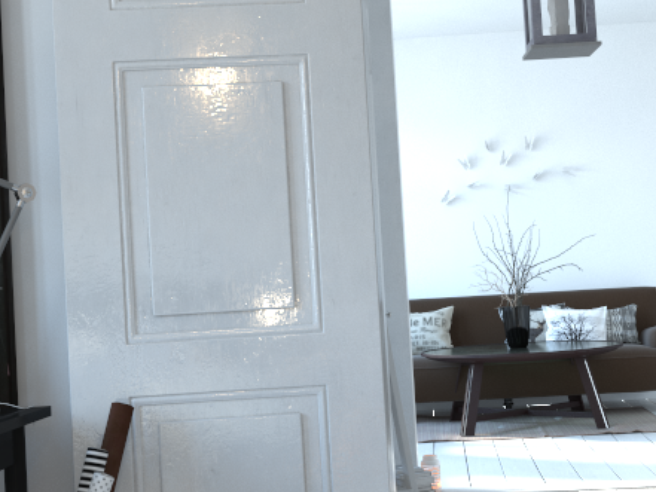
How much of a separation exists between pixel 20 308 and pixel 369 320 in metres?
0.80

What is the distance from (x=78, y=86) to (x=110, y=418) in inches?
27.8

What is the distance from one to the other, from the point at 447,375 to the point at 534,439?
3.96 ft

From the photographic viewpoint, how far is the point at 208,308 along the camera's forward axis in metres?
2.83

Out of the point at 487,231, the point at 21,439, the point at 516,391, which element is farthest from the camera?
the point at 487,231

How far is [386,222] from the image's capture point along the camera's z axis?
586 centimetres

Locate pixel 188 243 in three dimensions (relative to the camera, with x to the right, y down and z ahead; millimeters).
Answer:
(-299, -7, 2828)

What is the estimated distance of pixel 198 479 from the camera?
2815 mm

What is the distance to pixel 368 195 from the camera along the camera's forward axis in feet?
9.39

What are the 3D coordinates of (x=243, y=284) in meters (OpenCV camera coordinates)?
(-0.18, 0.08, 2.83)

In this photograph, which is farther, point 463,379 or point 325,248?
point 463,379

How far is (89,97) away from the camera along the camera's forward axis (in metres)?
2.82

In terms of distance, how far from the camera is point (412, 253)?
992 cm

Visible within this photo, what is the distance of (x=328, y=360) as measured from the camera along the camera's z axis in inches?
112

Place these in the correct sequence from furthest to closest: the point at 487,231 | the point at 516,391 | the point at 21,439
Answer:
the point at 487,231, the point at 516,391, the point at 21,439

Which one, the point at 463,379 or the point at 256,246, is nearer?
the point at 256,246

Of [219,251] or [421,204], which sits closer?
[219,251]

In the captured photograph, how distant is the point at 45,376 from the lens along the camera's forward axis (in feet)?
9.79

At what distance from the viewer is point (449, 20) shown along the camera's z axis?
369 inches

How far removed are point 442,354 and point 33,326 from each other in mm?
5542

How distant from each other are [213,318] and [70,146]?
48 centimetres

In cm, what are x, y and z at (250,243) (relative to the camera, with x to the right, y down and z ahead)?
(-17, -1, 284)

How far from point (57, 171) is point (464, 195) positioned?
7101 mm
